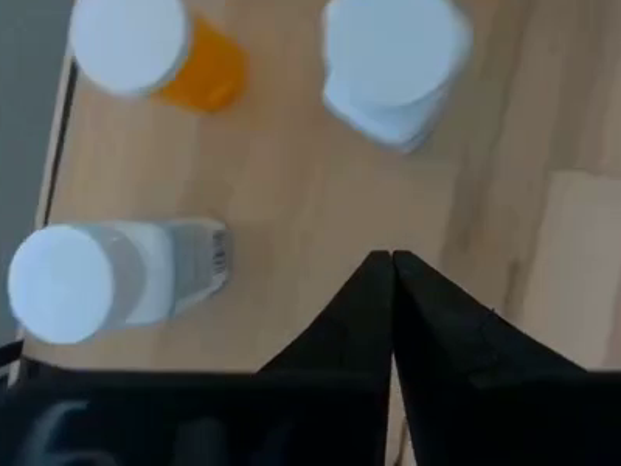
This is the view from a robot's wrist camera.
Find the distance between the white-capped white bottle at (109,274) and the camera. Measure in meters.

0.157 m

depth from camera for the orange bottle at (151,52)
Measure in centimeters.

17.7 cm

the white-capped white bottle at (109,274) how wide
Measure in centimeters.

3.5 cm

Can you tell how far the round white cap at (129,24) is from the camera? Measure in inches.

7.0 in

